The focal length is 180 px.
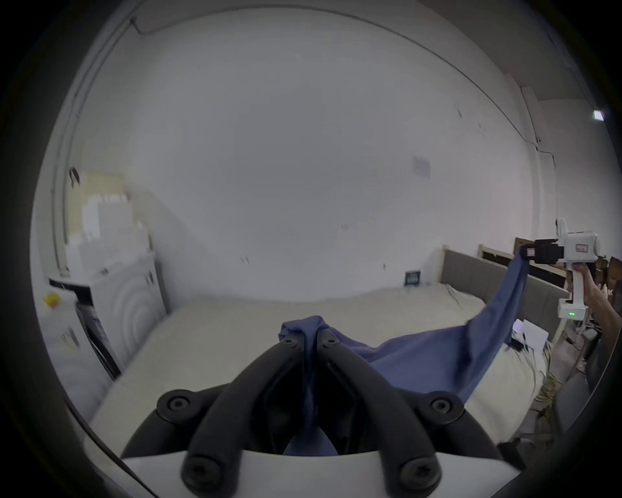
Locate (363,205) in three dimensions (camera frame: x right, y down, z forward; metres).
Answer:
(0.358, -0.299, 1.200)

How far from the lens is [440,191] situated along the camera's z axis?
4.290 ft

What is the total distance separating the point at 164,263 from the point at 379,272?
1569mm

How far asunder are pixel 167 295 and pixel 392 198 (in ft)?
5.914

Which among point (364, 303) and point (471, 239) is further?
point (471, 239)

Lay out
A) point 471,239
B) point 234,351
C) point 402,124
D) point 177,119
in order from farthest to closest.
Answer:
point 471,239 → point 402,124 → point 177,119 → point 234,351

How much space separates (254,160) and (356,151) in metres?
0.672

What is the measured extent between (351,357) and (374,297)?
123.8 centimetres

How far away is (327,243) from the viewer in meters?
1.196

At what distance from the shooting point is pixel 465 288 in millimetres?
1050

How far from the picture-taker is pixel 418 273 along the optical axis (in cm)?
139.8

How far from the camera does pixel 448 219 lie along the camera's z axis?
1.374 m

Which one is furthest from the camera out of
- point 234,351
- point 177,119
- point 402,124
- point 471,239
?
point 471,239

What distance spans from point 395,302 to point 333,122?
49.98 inches

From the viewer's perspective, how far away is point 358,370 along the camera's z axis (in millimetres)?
65

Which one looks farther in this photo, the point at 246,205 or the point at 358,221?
the point at 358,221

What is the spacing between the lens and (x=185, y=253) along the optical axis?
1033mm

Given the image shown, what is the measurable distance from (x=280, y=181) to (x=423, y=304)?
120.5cm

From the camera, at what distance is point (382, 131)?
1.120m

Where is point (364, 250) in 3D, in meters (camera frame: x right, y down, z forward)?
(0.374, 0.008, 1.260)

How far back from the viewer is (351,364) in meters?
0.069

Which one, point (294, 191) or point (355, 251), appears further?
point (355, 251)

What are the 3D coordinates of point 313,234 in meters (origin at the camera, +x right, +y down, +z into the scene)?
(0.012, -0.094, 1.168)
